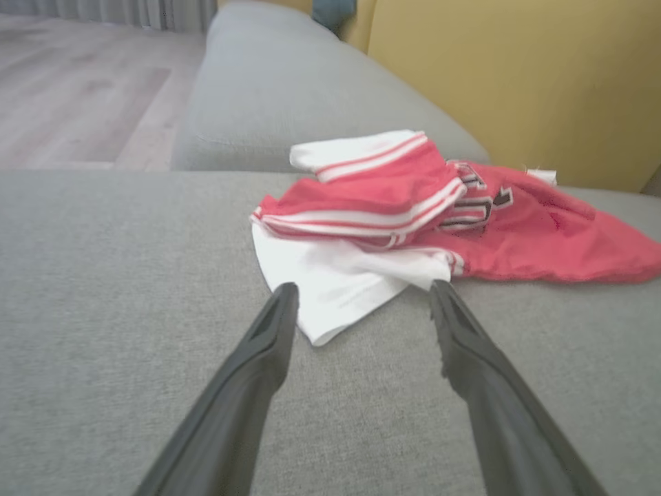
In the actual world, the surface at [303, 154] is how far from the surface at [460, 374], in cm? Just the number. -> 29.0
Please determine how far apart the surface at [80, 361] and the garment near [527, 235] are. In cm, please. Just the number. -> 31.8
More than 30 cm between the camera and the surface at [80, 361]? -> No
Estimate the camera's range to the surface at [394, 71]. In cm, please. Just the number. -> 112.9
